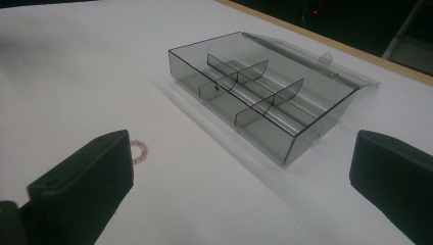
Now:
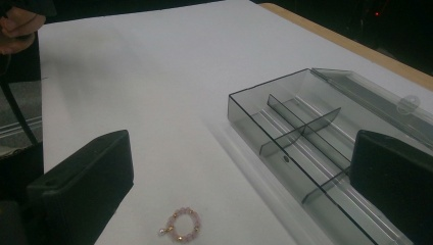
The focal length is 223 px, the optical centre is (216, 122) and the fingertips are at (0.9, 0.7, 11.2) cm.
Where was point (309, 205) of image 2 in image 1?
[244, 130]
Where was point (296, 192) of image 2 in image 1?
[231, 119]
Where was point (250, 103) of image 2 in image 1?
[191, 61]
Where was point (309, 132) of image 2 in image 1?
[245, 80]
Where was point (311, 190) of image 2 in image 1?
[241, 110]
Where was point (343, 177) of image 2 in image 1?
[274, 109]
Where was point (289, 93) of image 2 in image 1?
[227, 55]
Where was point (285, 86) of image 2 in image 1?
[222, 47]
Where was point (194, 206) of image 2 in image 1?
[141, 138]
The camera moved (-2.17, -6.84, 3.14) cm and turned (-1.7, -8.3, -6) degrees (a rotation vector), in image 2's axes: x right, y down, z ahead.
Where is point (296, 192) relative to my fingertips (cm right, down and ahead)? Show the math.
Same point in image 1: (231, 119)
Lens distortion: small
Without the rotation = (231, 119) rotated by (1.7, 8.3, 6) degrees = (265, 116)
Shift in y = 116 - 192 = -76 px
Pixels from centre = 116 - 122 = -6 px
Depth = (focal length * move down - pixels from centre * move ahead) / shift = (223 * (-6.84) - (-6) * 3.14) / (-76) = (-1525.32 - (-18.84)) / (-76) = -1506.48 / (-76) = 19.8 cm
Right of the camera = (x - centre x) * depth / focal length = (296 - 216) * 19.8 / 223 = 7.1 cm
Down from the camera = (y - centre y) * depth / focal length = (192 - 122) * 19.8 / 223 = 6.2 cm
Offset = (right, down, depth) - fingertips = (7.1, 6.2, 19.8) - (0.9, 0.7, 11.2) = (6.2, 5.5, 8.6) cm
Between the fingers? no
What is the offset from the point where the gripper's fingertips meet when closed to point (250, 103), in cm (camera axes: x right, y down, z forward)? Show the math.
Same point in image 1: (191, 61)
Lens distortion: small
Without the rotation = (191, 61) rotated by (1.7, 8.3, 6) degrees = (230, 53)
Shift in y = 53 - 103 = -50 px
Pixels from centre = 53 - 122 = -69 px
Depth = (focal length * move down - pixels from centre * move ahead) / shift = (223 * (-6.84) - (-69) * 3.14) / (-50) = (-1525.32 - (-216.66)) / (-50) = -1308.66 / (-50) = 26.2 cm
Right of the camera = (x - centre x) * depth / focal length = (250 - 216) * 26.2 / 223 = 4.0 cm
Down from the camera = (y - centre y) * depth / focal length = (103 - 122) * 26.2 / 223 = -2.2 cm
Offset = (right, down, depth) - fingertips = (4.0, -2.2, 26.2) - (0.9, 0.7, 11.2) = (3.1, -2.9, 15.0) cm
Between the fingers? no
